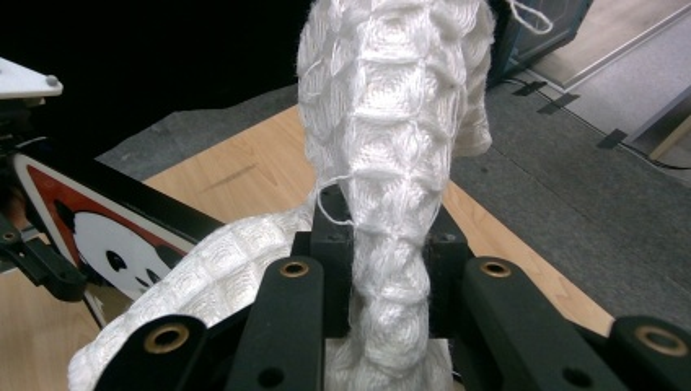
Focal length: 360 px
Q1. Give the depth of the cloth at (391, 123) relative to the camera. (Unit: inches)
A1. about 3.0 inches

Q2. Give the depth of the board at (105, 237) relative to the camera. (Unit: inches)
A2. about 6.9 inches

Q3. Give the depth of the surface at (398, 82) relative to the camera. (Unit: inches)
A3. about 3.0 inches

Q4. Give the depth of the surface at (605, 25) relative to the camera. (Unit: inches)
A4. about 70.7 inches

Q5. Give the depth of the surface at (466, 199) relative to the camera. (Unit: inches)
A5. about 18.5 inches

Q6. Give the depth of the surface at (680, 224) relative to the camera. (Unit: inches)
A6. about 45.1 inches

